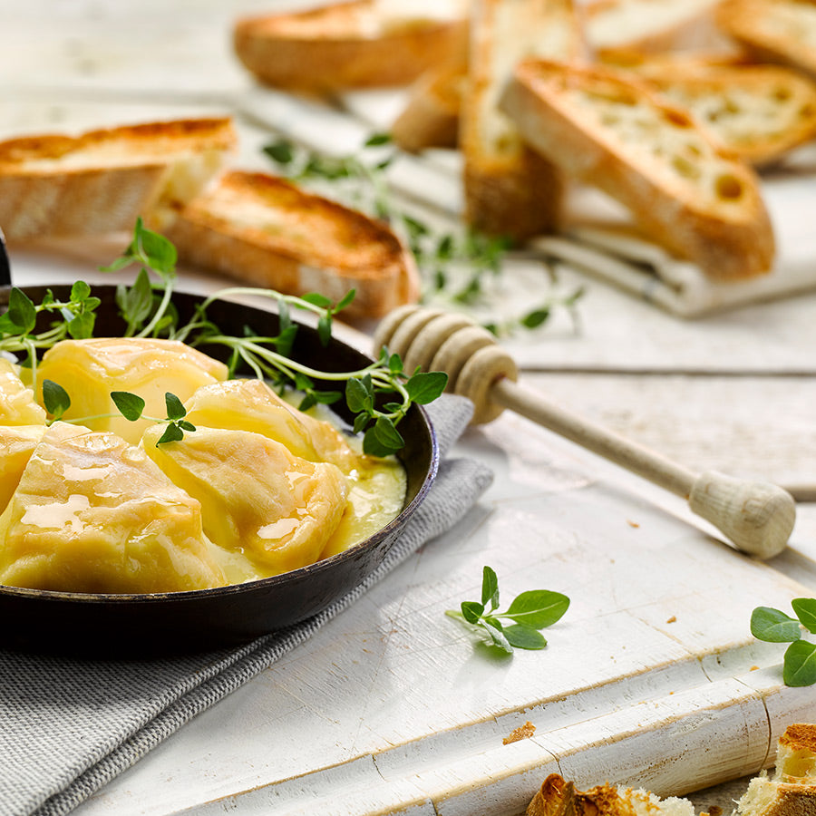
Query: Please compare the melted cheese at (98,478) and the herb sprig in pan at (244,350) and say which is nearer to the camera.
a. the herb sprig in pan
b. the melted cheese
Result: b
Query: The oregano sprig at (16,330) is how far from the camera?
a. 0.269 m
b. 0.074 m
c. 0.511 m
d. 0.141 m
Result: c
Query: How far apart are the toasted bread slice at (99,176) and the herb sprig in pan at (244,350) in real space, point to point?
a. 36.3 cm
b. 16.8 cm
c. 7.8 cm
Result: b
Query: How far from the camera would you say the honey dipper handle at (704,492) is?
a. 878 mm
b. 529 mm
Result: b
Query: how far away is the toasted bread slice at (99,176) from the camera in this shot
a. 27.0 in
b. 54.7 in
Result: a
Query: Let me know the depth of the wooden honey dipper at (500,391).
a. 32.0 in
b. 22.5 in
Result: b
